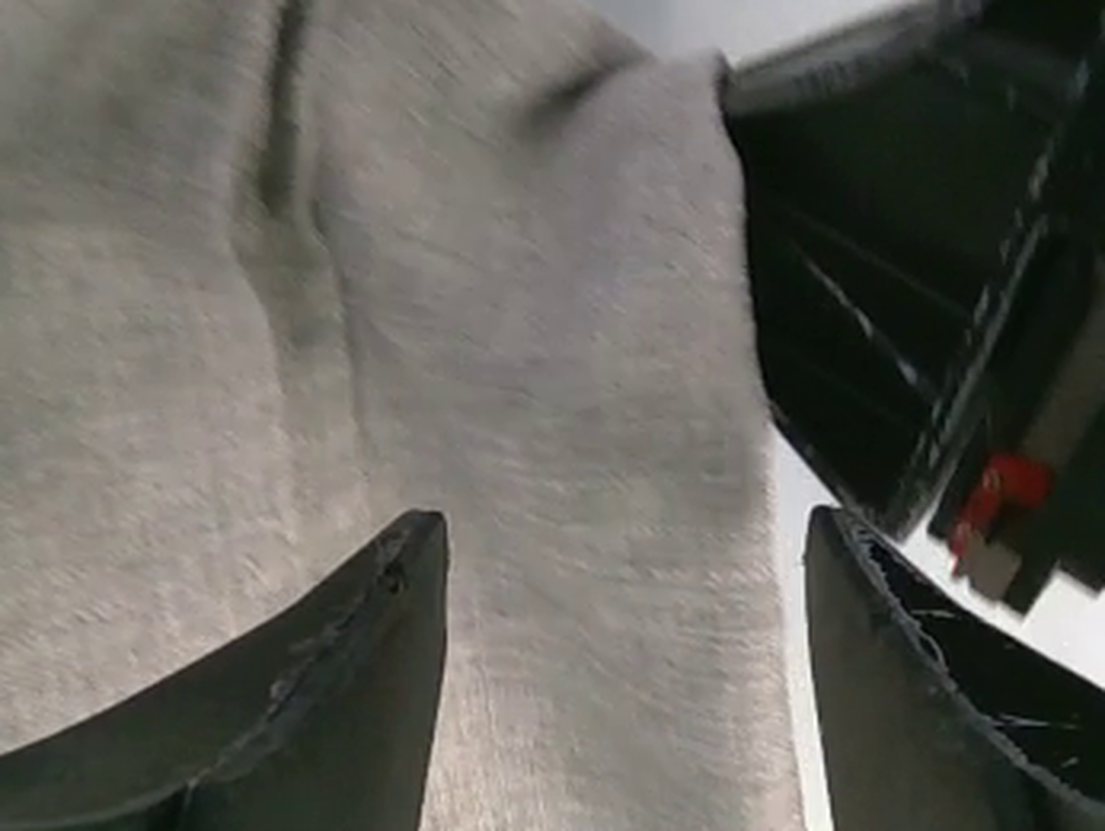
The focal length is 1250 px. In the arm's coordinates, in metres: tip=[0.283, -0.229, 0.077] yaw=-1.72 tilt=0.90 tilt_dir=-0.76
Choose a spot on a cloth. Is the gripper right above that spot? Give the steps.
Cloth: pixel (126, 206)
Spot straight below the gripper: (426, 441)
Error right in the picture ≈ -0.038 m
Error up in the picture ≈ 0.036 m
Picture right, in the arm's axes = (cos(yaw), sin(yaw)) = (cos(-1.72), sin(-1.72)) = (-0.149, -0.989)
Picture up, in the arm's axes = (-sin(yaw), cos(yaw)) = (0.989, -0.149)
Move = error right * picture right + error up * picture up = -0.038 * (-0.149, -0.989) + 0.036 * (0.989, -0.149) = (0.041, 0.032) m
New position = tip + move = (0.283, -0.229) + (0.041, 0.032) = (0.324, -0.197) m
Length of the move = sqrt(0.041^2 + 0.032^2) = 0.052 m
Lined up (within 0.02 m)? 0.052 >= 0.02, so no
